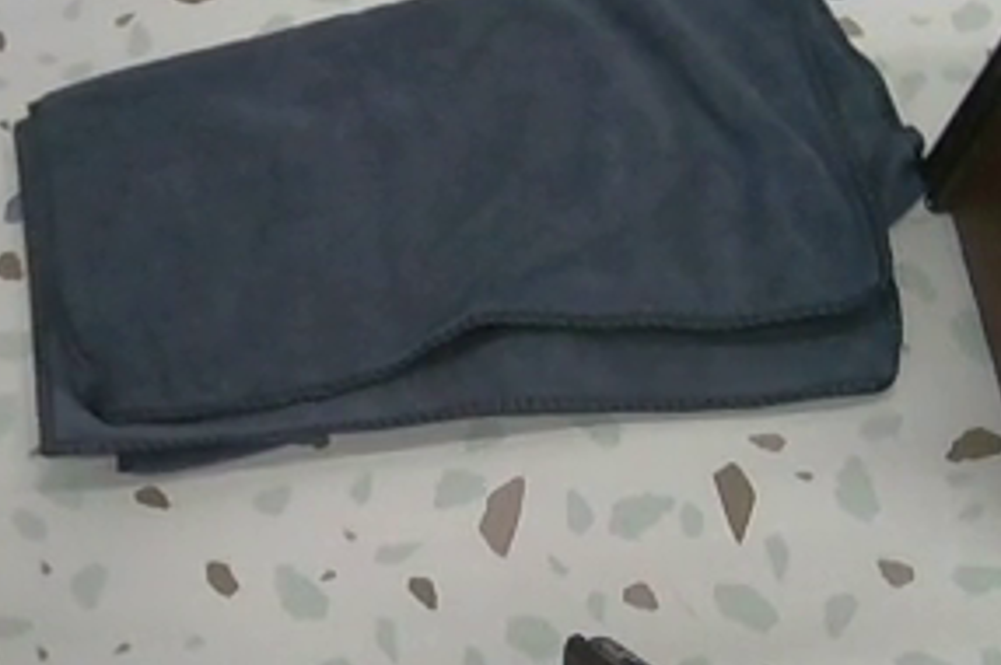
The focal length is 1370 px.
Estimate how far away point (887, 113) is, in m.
0.476
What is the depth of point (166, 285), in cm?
48.0
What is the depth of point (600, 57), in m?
0.496
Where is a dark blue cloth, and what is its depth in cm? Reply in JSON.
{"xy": [610, 180], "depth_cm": 47.4}
